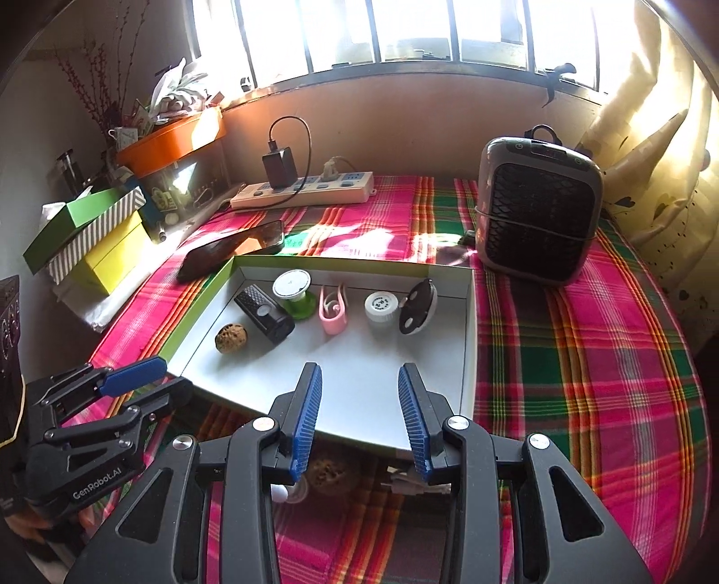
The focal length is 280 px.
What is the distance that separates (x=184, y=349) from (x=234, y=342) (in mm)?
59

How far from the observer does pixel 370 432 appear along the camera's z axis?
16.5 cm

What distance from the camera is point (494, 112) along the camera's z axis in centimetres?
35.1

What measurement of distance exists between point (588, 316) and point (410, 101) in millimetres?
434

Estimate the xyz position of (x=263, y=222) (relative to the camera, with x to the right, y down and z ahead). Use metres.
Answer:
(-0.150, -0.126, 0.409)

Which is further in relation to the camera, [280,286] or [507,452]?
[280,286]

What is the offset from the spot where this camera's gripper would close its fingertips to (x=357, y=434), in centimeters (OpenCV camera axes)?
(-0.1, 5.0, 3.7)

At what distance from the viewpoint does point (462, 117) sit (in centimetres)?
38.1

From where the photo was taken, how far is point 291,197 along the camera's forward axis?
0.410m

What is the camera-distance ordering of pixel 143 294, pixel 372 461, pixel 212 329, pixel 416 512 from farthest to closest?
pixel 143 294 → pixel 212 329 → pixel 372 461 → pixel 416 512

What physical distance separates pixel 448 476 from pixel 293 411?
53mm

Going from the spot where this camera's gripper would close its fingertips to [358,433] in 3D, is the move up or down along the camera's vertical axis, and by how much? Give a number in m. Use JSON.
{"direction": "down", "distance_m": 0.049}

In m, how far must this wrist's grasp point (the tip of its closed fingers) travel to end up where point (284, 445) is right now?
0.062

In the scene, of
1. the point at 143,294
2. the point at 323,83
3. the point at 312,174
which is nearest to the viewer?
the point at 143,294

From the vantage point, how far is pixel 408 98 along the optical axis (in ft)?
1.268

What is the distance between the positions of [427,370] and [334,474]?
3.90 inches

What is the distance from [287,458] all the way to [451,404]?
0.133 m

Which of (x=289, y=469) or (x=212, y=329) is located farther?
(x=212, y=329)

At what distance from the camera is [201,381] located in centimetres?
20.7

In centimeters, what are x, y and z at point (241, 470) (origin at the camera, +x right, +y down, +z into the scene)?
(-3.0, 4.3, 5.7)

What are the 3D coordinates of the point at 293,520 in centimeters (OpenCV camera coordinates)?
(-4.0, 13.5, 12.8)

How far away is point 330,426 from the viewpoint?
0.172 meters

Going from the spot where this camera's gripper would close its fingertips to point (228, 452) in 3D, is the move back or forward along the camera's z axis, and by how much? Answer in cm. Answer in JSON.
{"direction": "back", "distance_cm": 6.6}

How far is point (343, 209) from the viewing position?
15.20 inches

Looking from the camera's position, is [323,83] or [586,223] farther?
[323,83]

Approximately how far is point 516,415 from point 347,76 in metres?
0.558

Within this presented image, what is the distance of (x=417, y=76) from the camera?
1.156ft
